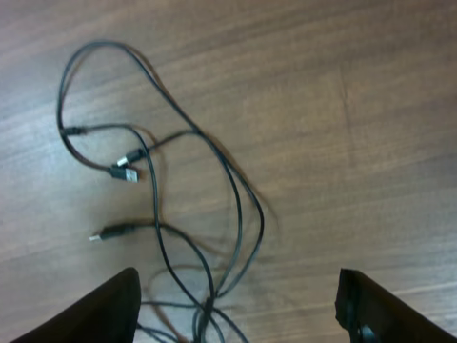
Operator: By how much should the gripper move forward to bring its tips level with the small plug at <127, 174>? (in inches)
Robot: Around 8.7 in to go.
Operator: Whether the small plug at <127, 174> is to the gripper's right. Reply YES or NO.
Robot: NO
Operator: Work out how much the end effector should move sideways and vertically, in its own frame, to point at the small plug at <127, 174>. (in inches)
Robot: Move 4.9 in left and 2.7 in down.
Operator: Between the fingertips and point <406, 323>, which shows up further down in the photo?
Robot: In the photo, point <406, 323> appears further down.
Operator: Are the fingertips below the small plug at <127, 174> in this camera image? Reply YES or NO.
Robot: YES.
